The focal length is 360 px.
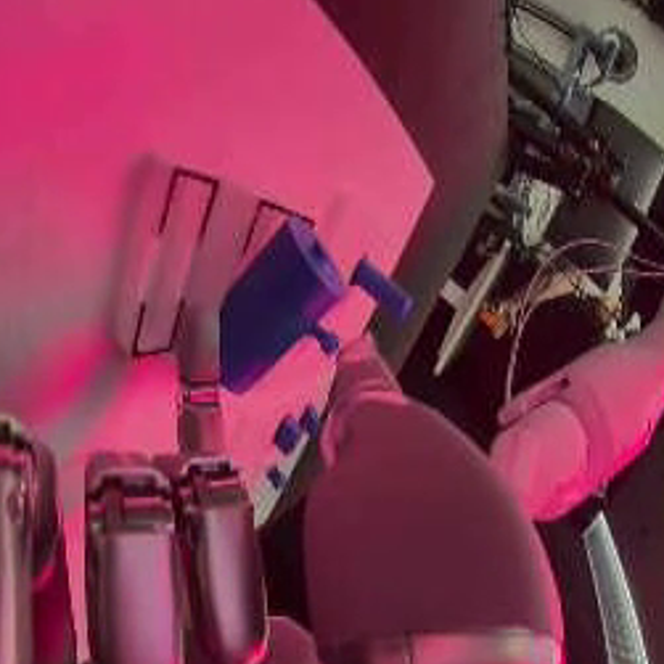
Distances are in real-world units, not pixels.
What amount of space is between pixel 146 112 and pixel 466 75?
0.941 feet

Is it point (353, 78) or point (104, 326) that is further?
point (353, 78)

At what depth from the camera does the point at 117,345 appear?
115mm

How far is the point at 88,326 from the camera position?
101 millimetres

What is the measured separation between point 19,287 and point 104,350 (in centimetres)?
4.0

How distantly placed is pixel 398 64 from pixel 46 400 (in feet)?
0.71

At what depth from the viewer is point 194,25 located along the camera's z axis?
0.288 ft

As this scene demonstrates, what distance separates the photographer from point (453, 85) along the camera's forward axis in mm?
267

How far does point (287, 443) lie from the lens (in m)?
0.27

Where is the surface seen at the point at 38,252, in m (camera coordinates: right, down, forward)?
(-0.079, -0.022, 0.077)

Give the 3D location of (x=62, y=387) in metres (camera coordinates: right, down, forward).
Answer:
(-0.093, 0.012, 0.100)

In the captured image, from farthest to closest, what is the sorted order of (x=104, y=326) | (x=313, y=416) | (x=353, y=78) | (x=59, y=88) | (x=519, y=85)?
1. (x=519, y=85)
2. (x=313, y=416)
3. (x=353, y=78)
4. (x=104, y=326)
5. (x=59, y=88)

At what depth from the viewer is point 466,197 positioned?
1.569ft

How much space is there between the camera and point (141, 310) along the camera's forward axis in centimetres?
11.2

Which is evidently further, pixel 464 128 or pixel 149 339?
pixel 464 128

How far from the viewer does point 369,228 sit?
0.26 metres

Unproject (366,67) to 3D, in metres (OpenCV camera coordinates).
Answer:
(0.020, -0.106, 0.165)

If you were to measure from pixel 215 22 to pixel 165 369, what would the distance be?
0.11 metres

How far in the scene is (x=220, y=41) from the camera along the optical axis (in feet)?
0.32

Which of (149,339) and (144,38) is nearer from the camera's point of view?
(144,38)

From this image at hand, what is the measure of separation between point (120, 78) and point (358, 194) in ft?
0.52

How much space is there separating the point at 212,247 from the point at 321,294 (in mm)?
42

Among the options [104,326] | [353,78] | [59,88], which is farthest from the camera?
[353,78]
